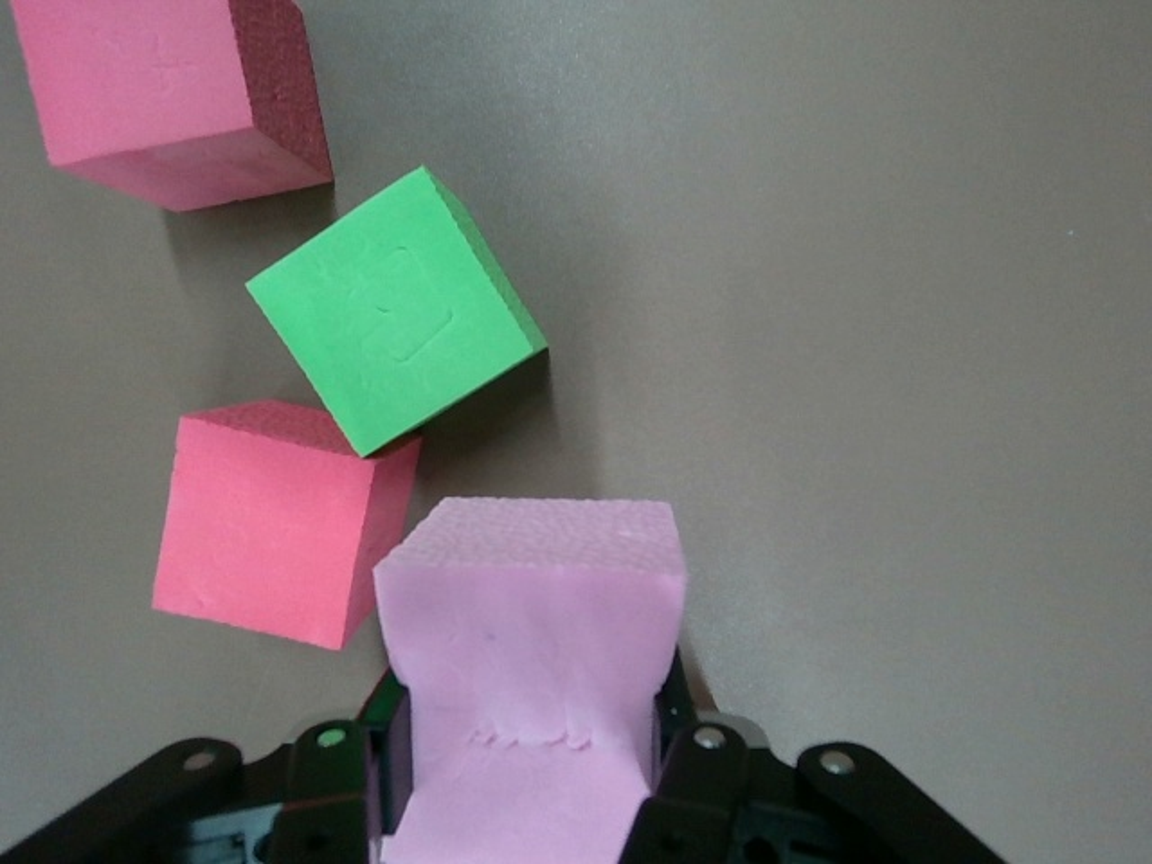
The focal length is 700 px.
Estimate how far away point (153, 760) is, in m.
0.109
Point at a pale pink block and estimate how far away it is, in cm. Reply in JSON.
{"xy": [521, 666], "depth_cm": 13.4}
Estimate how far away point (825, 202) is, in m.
0.251
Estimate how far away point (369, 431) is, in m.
0.203
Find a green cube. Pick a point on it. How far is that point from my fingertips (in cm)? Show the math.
Where the fingertips would meet: pixel (537, 703), depth ≈ 16.4 cm
Green cube: pixel (391, 305), depth ≈ 19.8 cm
Ahead = object depth − fingertip depth = 19.8 − 16.4 = 3.4 cm
Right of the fingertips ≈ -4.4 cm
Down from the fingertips ≈ -10.0 cm
Total distance = √(ahead² + right² + down²) = √(3.4² + (-4.4)² + (-10.0)²) = 11.4 cm
